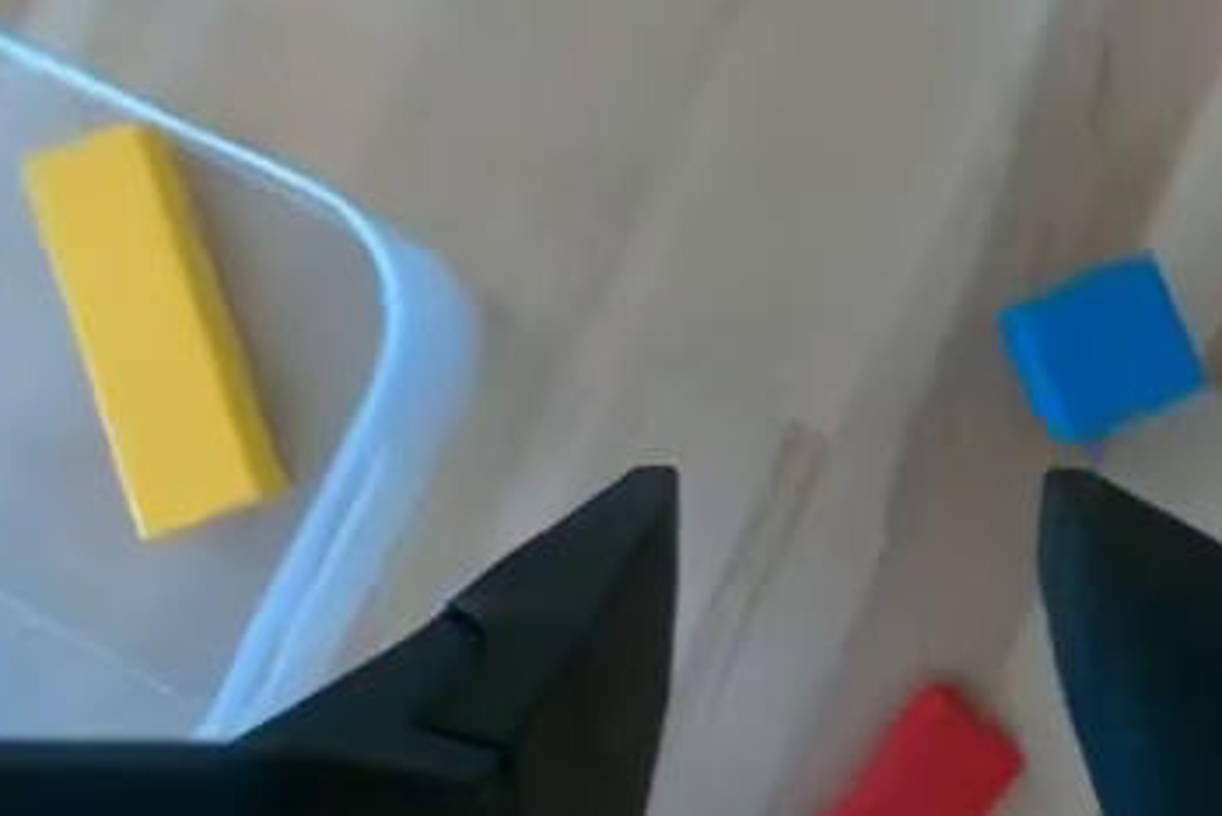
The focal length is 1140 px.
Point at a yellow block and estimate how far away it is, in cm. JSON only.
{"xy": [117, 225], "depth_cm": 25.3}
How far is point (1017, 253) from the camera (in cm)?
26.5
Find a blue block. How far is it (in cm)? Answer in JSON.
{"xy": [1104, 355], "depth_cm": 24.1}
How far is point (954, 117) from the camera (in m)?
0.267
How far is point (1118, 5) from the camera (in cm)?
26.6
